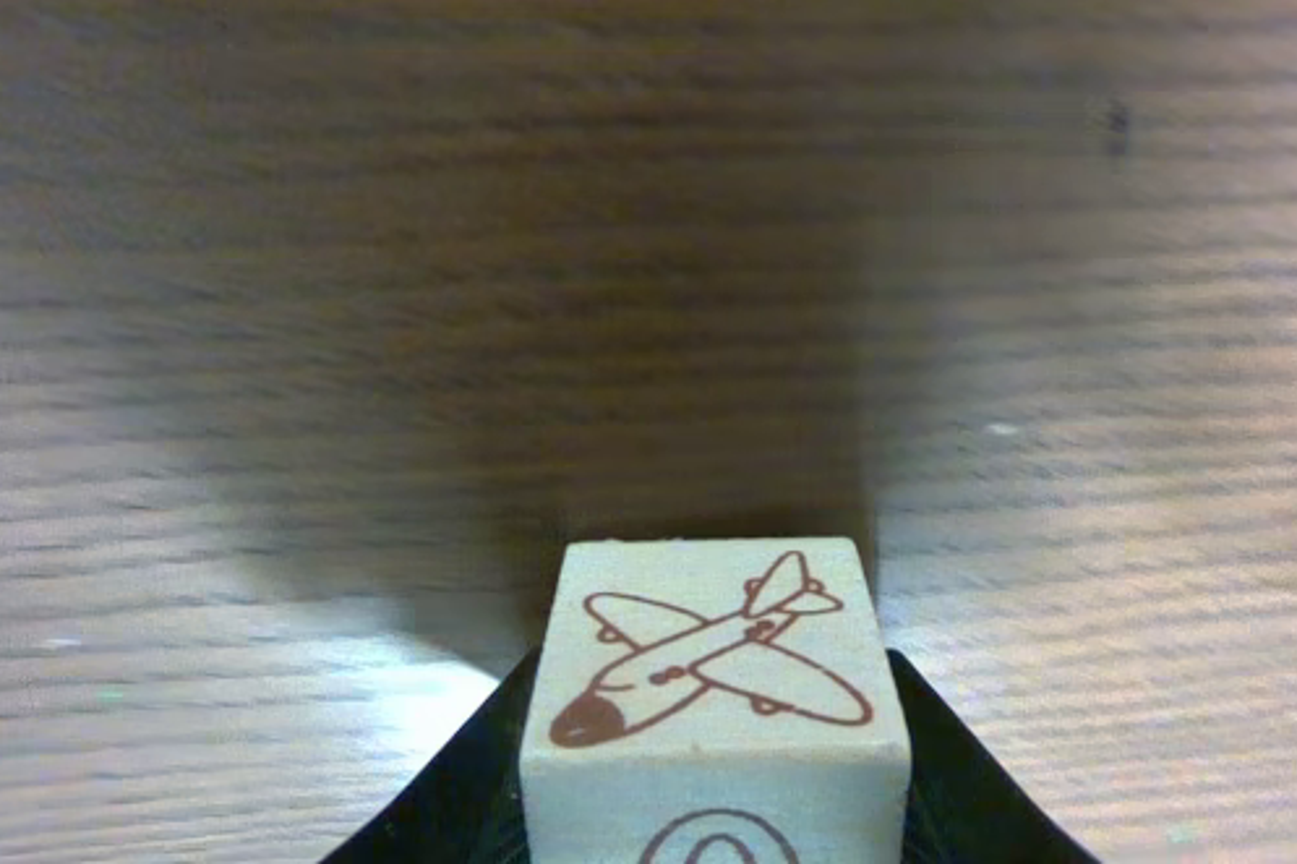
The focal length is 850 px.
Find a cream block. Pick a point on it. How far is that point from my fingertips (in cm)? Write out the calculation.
Where the fingertips would meet: at (705, 696), depth ≈ 9.5 cm
Cream block: at (716, 745), depth ≈ 6.6 cm
Forward = object depth - fingertip depth = 6.6 - 9.5 = -2.9 cm
Right of the fingertips ≈ 0.1 cm
Down from the fingertips ≈ -0.6 cm
Straight-line distance = √(forward² + right² + down²) = √((-2.9)² + 0.1² + (-0.6)²) = 3.0 cm
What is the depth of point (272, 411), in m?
0.080
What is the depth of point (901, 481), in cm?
9.3
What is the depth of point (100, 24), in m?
0.065
